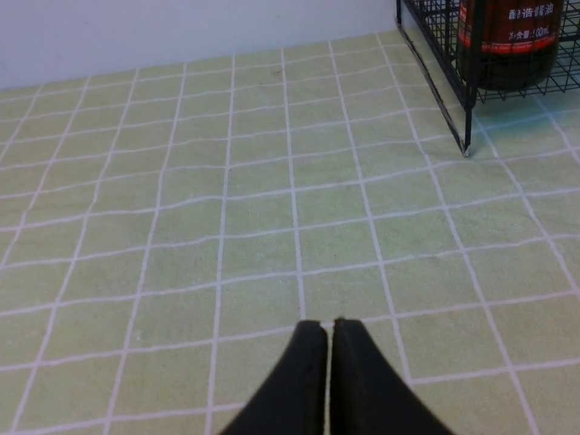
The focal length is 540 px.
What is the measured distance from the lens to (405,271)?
12.28 inches

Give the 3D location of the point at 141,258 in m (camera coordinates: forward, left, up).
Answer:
(0.352, 0.094, -0.026)

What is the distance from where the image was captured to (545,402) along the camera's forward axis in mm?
241

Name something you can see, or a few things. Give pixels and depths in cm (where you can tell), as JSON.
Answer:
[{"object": "wire rack", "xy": [466, 120]}, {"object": "soy-sauce bottle", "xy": [508, 41], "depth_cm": 33.0}]

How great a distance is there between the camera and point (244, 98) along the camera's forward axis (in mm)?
495

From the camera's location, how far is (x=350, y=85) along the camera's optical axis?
48.6 cm

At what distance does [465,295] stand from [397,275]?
39 millimetres

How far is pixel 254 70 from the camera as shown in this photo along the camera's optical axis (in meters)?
0.532

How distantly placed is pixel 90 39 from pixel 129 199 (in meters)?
0.232

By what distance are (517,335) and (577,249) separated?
75 mm

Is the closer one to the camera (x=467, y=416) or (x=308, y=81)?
(x=467, y=416)

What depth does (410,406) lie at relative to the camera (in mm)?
80

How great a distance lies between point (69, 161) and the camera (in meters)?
0.451

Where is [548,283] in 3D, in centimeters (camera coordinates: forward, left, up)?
(29.1, -14.0, -3.6)

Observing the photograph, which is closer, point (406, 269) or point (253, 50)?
point (406, 269)

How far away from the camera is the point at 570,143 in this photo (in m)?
0.378

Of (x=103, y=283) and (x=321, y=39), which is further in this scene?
(x=321, y=39)

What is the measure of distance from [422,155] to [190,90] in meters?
0.239
